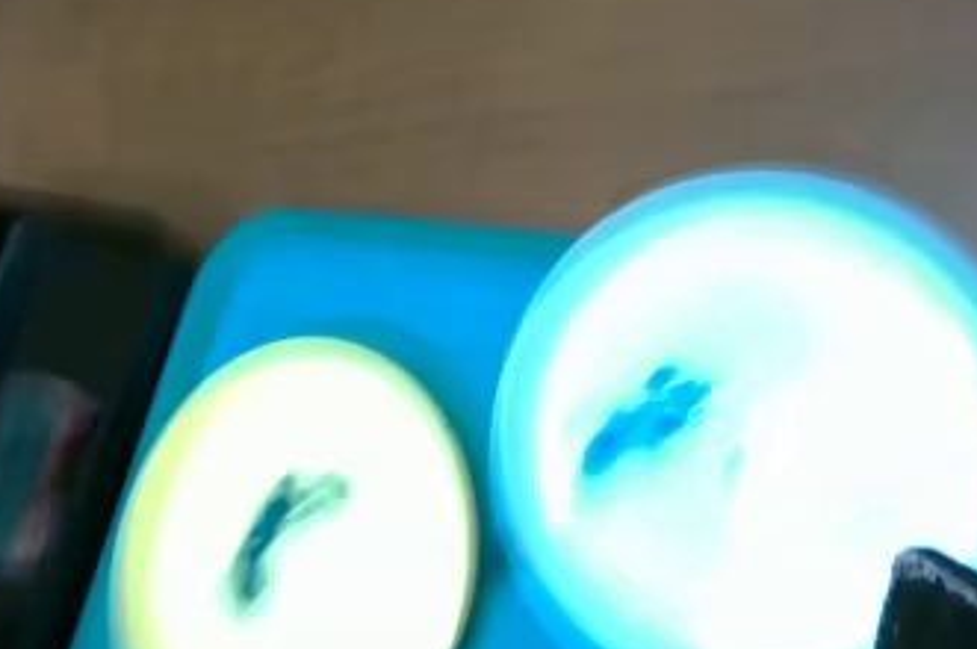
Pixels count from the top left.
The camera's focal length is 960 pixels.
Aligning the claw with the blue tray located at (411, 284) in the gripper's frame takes 6 mm to the left and 136 mm down.
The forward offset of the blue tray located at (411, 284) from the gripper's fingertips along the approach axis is 339 mm.
